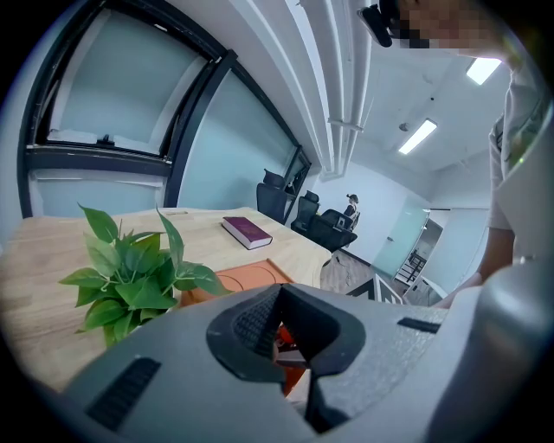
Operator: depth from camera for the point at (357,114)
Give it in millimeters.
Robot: 967 mm.
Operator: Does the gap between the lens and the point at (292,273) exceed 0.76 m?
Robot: No.
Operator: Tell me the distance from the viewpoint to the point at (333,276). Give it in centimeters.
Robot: 216.7 cm.
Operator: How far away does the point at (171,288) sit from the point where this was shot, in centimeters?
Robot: 15.6 cm.
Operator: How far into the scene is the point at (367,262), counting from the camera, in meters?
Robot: 3.296 m.
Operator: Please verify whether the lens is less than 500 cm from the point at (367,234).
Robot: Yes.
